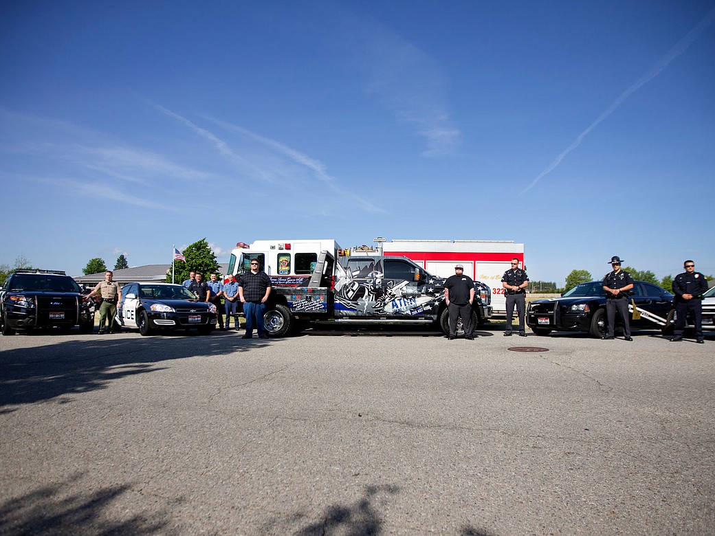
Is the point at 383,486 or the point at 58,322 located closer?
the point at 383,486

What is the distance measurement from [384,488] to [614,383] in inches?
173

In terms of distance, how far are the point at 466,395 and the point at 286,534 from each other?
3388mm

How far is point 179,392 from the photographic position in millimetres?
5507

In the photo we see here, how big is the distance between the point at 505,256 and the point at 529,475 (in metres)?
15.6

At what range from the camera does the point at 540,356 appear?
8365 mm

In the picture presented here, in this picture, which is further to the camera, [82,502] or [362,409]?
[362,409]

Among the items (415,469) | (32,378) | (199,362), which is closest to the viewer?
(415,469)

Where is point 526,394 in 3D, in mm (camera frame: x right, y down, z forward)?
(1937, 1456, 5527)

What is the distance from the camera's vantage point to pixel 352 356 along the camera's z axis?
8609mm

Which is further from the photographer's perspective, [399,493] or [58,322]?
[58,322]

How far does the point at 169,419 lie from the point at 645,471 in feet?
12.9

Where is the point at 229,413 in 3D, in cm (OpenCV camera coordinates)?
(-127, 144, 470)

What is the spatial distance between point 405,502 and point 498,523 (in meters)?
0.54

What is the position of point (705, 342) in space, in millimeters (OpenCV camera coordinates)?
(8230, 1774, 11540)

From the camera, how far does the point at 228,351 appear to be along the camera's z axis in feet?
30.0

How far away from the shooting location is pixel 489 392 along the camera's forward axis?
567 centimetres

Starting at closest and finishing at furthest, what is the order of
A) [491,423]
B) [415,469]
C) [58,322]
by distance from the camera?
[415,469] → [491,423] → [58,322]

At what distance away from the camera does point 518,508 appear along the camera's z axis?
285 centimetres

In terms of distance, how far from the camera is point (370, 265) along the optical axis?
13176 mm

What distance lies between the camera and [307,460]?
3517 mm

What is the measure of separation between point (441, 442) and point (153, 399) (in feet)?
10.4

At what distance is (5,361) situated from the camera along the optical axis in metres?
7.61
